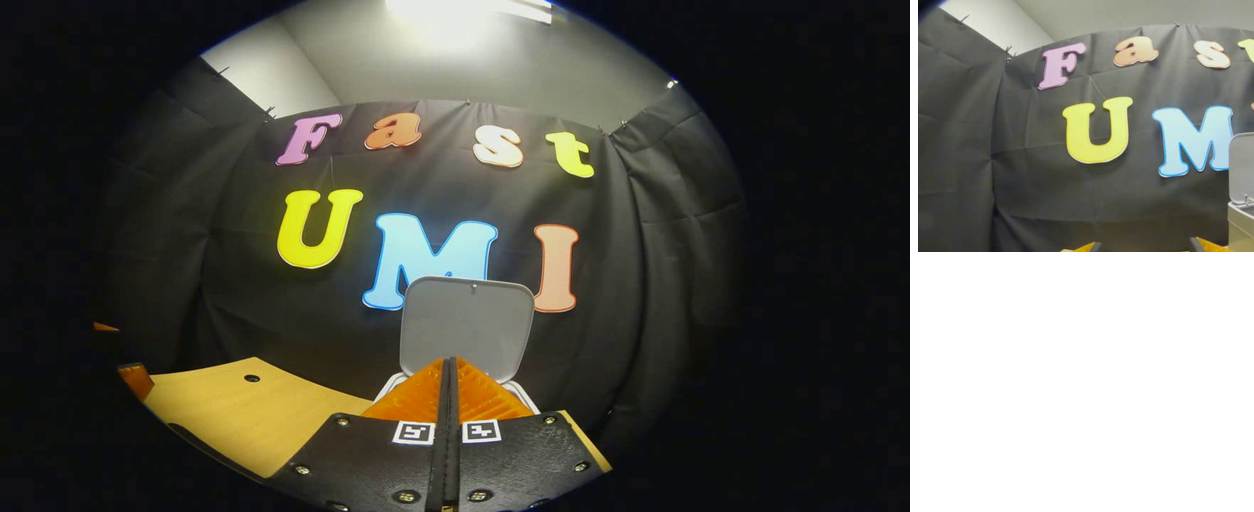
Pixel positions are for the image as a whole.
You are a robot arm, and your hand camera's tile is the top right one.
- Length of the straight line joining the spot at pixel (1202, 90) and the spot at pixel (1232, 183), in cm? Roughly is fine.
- 56 centimetres.
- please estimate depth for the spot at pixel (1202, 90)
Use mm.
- 741 millimetres.
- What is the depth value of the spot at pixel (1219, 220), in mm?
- 516 millimetres.
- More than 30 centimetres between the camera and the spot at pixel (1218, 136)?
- Yes.
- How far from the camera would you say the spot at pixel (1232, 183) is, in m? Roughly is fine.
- 0.35 metres.
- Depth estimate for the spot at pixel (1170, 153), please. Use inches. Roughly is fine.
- 27 inches.
